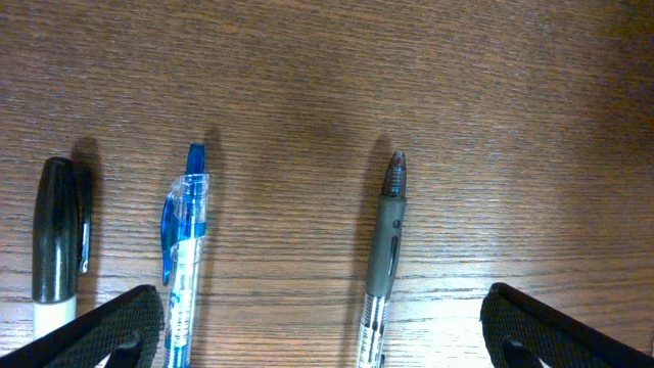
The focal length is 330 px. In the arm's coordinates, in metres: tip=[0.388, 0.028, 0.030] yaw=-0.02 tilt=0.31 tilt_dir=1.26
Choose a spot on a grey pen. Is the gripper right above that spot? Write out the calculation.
Grey pen: at (388, 240)
Going straight down, the gripper lands at: (316, 252)
Offset right in the image: about 0.027 m
Offset up in the image: about 0.008 m
Image right, in the arm's axes = (cos(yaw), sin(yaw)) = (cos(-0.02), sin(-0.02)) = (1.000, -0.020)
Image up, in the arm's axes = (-sin(yaw), cos(yaw)) = (0.020, 1.000)
Move = offset right * image right + offset up * image up = 0.027 * (1.000, -0.020) + 0.008 * (0.020, 1.000) = (0.027, 0.007) m
Goal = tip + move = (0.388, 0.028) + (0.027, 0.007) = (0.415, 0.035) m
Length of the move = sqrt(0.027^2 + 0.007^2) = 0.028 m
Lined up (within 0.02 m)? 0.028 >= 0.02, so no
